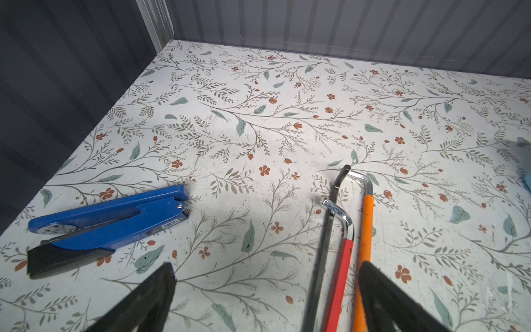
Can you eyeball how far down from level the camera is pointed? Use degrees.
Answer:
55
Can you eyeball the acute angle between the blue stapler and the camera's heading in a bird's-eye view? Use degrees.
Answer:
70
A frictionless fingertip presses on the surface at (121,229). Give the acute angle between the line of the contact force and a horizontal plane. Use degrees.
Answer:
80
